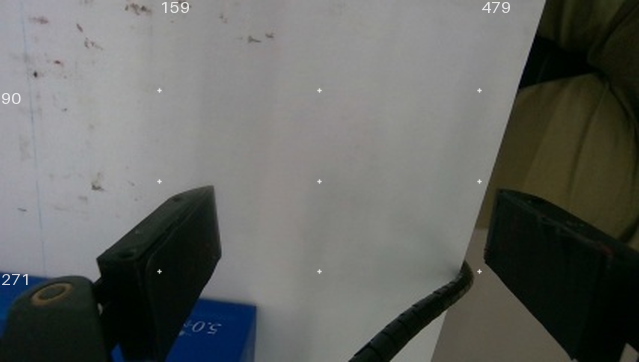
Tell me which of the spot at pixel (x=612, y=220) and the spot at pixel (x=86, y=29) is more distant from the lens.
spot at pixel (x=612, y=220)
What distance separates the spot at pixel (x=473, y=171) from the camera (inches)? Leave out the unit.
8.4
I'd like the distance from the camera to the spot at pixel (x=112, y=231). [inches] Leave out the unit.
9.0
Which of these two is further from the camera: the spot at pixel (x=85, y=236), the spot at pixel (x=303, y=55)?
spot at pixel (x=85, y=236)
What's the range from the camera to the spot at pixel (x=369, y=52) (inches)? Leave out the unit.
7.6
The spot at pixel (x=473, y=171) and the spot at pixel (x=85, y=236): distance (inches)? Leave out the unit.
10.7
